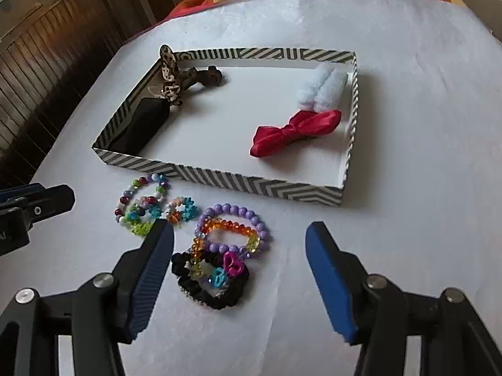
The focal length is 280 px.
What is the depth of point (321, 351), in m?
0.183
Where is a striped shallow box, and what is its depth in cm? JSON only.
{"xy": [281, 188], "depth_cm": 26.7}
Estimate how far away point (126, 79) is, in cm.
51.9
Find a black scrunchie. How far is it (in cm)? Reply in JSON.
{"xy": [230, 296], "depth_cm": 22.3}
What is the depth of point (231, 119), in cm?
37.6
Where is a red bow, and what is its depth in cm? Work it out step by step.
Location: (304, 124)
Endpoints: (252, 144), (341, 112)
Size in pixels = sqrt((341 - 252)**2 + (144 - 112)**2) = 95 px
Physical size ~ 10.4 cm
Distance from the camera = focal length * physical size / size in pixels = 280 * 10.4 / 95 = 30.7 cm
